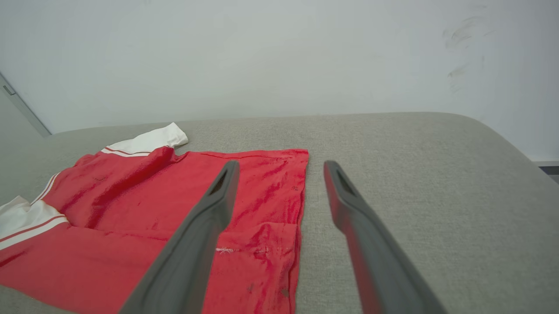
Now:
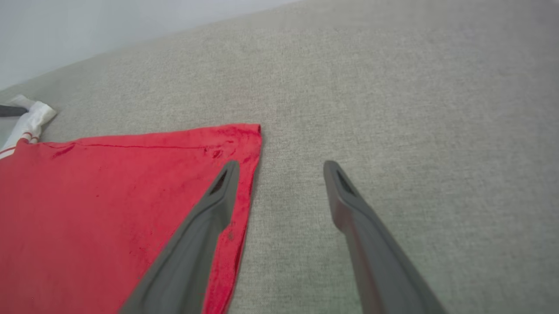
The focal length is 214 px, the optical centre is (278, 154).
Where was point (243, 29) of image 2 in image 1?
[299, 125]
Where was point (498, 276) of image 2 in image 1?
[474, 279]
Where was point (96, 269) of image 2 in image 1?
hidden
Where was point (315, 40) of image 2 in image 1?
[349, 138]
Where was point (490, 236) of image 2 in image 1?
[466, 255]
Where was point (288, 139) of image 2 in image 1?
hidden
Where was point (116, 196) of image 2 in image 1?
hidden
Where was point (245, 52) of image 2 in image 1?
[302, 138]
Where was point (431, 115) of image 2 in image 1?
[424, 188]
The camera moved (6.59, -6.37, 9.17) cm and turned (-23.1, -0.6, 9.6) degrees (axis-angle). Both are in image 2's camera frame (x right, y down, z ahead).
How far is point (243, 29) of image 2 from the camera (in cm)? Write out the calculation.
Match in image 1: (299, 125)
Lens distortion: small
With the camera's turn undone = (299, 125) rotated by (23.1, 0.6, -9.6) degrees = (291, 23)
Shift in x = 291 − 243 = 48 px
Pixels from centre = 291 − 278 = 13 px
Depth = (focal length × move right − pixels from centre × move ahead) ÷ shift = (214 × 6.59 − 13 × 9.17) ÷ 48 = (1410.26 − 119.21) ÷ 48 = 1291.05 ÷ 48 = 26.9 cm
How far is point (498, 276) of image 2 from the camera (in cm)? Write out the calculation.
Match in image 1: (474, 279)
Lens distortion: too large to triangulate
Depth by eye ≈ 10.8 cm
